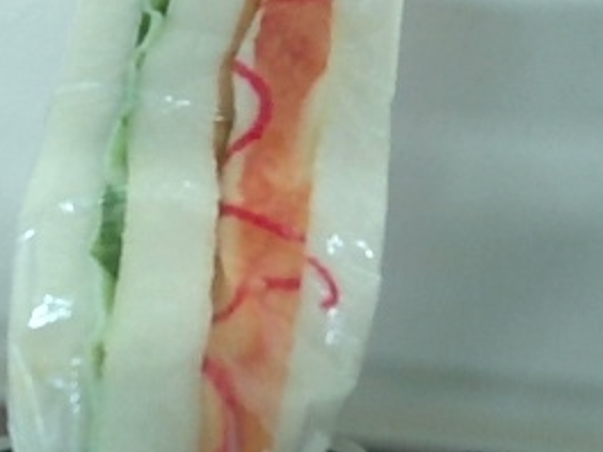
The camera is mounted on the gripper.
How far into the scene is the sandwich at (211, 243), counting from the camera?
10.6 centimeters
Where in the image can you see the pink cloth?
Not in view
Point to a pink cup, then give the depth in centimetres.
Pink cup not found
